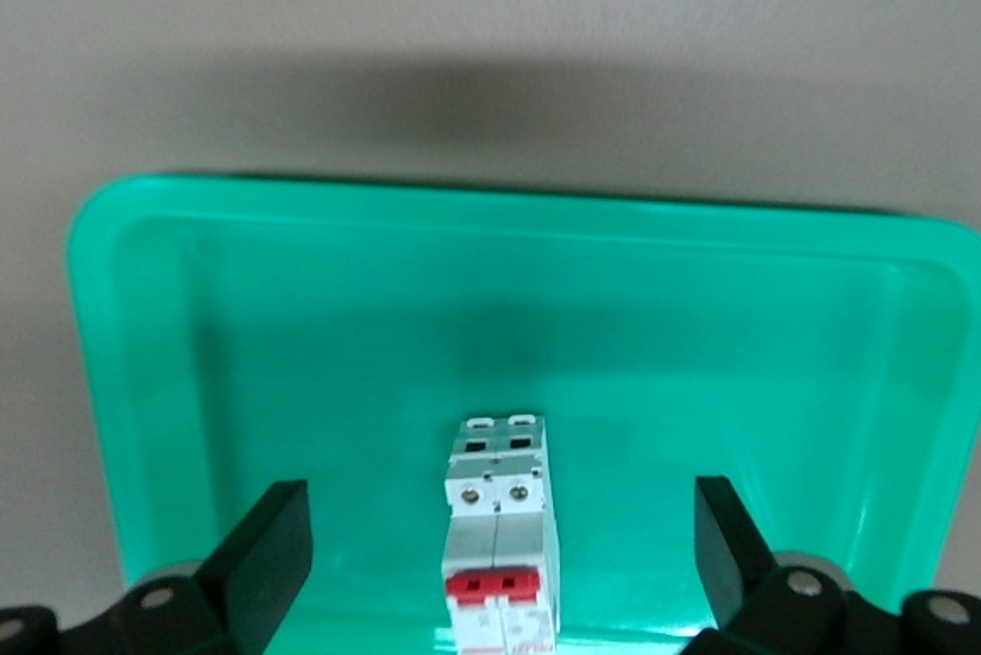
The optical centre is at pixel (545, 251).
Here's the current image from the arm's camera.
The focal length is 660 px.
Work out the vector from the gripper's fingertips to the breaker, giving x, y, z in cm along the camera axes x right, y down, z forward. (-0.4, 4.2, 5.6)
